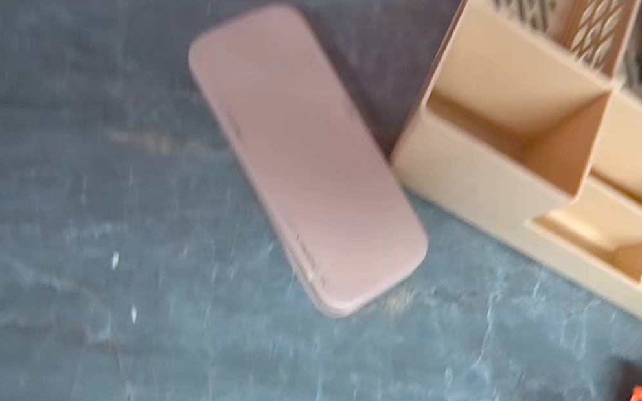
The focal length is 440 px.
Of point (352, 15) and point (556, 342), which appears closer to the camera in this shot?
point (556, 342)

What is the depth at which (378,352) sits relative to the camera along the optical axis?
25.2 cm

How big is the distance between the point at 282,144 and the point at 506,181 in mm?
120

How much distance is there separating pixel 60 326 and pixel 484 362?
0.765ft

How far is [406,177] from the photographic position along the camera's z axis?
0.856 ft

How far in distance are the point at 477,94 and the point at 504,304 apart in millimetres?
125

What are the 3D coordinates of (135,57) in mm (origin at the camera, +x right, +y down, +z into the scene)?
(-102, -76, 285)

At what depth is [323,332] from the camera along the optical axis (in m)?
0.253

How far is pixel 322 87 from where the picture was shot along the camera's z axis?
255 mm

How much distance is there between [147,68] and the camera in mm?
284

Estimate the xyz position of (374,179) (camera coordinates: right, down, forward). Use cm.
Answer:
(3.2, -1.0, 24.5)

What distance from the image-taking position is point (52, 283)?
0.254 metres

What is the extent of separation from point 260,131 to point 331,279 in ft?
0.272

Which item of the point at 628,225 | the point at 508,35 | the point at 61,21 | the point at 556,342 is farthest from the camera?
the point at 61,21

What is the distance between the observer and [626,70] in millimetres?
300

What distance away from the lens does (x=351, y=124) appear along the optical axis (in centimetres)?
25.1

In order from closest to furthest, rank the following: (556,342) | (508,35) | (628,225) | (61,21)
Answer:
1. (508,35)
2. (628,225)
3. (556,342)
4. (61,21)

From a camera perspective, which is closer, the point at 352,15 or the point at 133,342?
the point at 133,342

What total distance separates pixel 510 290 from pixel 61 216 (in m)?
0.261

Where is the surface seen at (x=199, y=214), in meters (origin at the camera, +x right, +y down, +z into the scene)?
(-0.065, 0.009, 0.265)

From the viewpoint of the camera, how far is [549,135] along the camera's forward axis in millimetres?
239

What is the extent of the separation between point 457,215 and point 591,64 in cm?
11.6

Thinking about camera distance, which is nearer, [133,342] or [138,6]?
[133,342]
